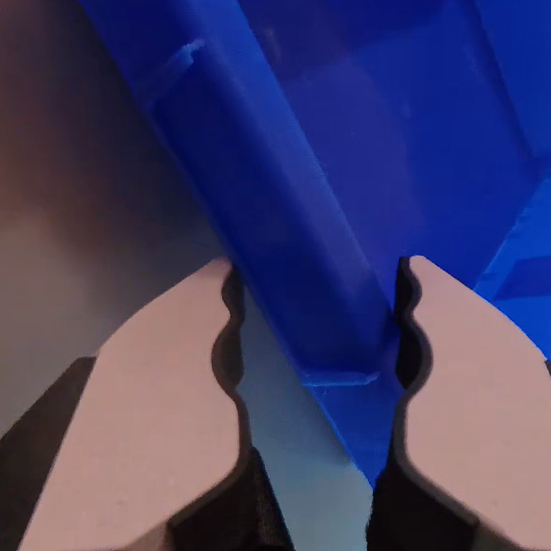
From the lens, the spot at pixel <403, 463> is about 0.07 m away.
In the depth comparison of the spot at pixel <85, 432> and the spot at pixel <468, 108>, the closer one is the spot at pixel <85, 432>.
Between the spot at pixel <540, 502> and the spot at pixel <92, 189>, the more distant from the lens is the spot at pixel <92, 189>.
